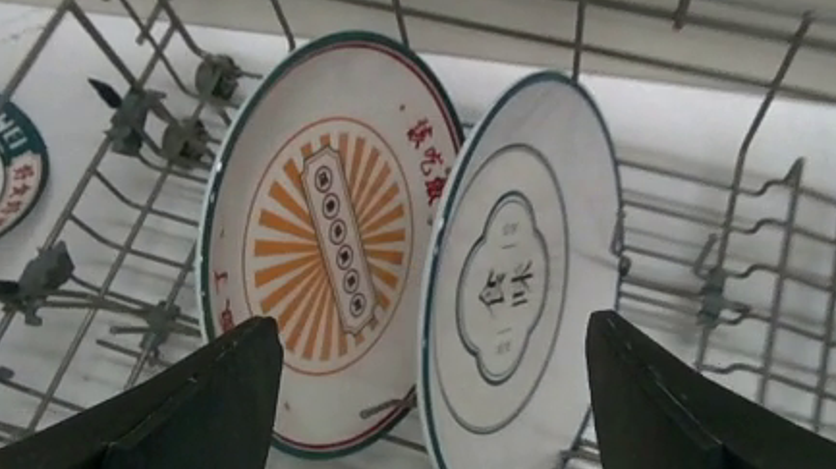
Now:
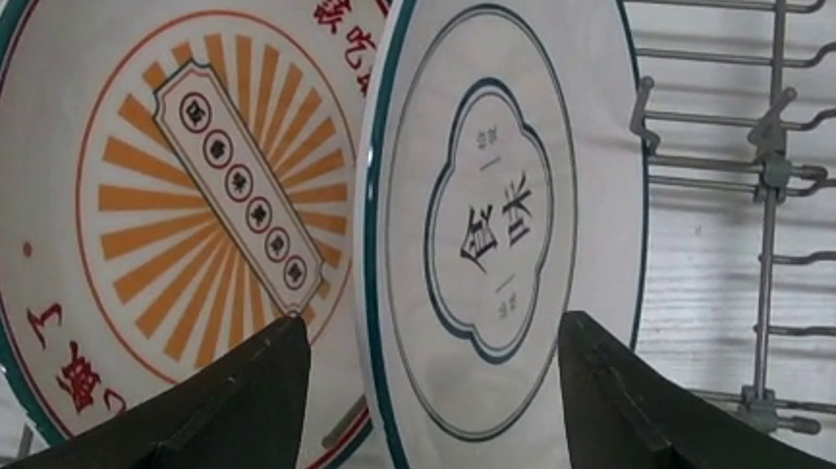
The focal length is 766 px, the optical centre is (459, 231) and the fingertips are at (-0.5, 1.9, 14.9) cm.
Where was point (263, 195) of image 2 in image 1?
[350, 245]
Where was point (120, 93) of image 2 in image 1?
[286, 156]
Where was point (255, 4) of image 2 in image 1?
[373, 119]
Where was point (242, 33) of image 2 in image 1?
[360, 136]
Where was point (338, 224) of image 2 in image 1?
[391, 280]
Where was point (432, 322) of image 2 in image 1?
[456, 341]
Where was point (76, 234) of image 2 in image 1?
[243, 235]
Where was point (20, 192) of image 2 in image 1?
[228, 196]
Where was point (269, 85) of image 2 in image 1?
[369, 173]
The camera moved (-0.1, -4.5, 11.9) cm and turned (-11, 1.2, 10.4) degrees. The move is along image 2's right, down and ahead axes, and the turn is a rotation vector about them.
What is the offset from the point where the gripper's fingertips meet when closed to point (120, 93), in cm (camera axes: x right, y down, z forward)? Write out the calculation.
In image 1: (286, 156)
Lens distortion: small
Corrected for the turn = (286, 156) rotated by (11, -1.2, -10.4) degrees = (238, 39)
Shift in x = 238 - 120 = 118 px
Pixels from centre = 238 - 459 = -221 px
Depth = (focal length · move right - pixels from centre · move ahead) / shift = (766 · (-0.1) - (-221) · 11.9) / 118 = (-76.6 - (-2629.9)) / 118 = 2553.3 / 118 = 21.6 cm
Right of the camera = (x - centre x) · depth / focal length = (120 - 459) · 21.6 / 766 = -9.6 cm
Down from the camera = (y - centre y) · depth / focal length = (93 - 231) · 21.6 / 766 = -3.9 cm
Offset = (right, down, depth) - fingertips = (-9.6, -3.9, 21.6) - (-0.5, 1.9, 14.9) = (-9.1, -5.8, 6.7) cm
Would closing now pinch that exact spot? no
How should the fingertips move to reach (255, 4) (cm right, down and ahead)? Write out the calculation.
In image 1: (373, 119)
Lens distortion: small
Corrected for the turn = (373, 119) rotated by (11, -1.2, -10.4) degrees = (319, -17)
Shift in x = 319 - 255 = 64 px
Pixels from centre = 319 - 459 = -140 px
Depth = (focal length · move right - pixels from centre · move ahead) / shift = (766 · (-0.1) - (-140) · 11.9) / 64 = (-76.6 - (-1666)) / 64 = 1589.4 / 64 = 24.8 cm
Right of the camera = (x - centre x) · depth / focal length = (255 - 459) · 24.8 / 766 = -6.6 cm
Down from the camera = (y - centre y) · depth / focal length = (4 - 231) · 24.8 / 766 = -7.3 cm
Offset = (right, down, depth) - fingertips = (-6.6, -7.3, 24.8) - (-0.5, 1.9, 14.9) = (-6.1, -9.2, 9.9) cm
Would closing now pinch that exact spot? no
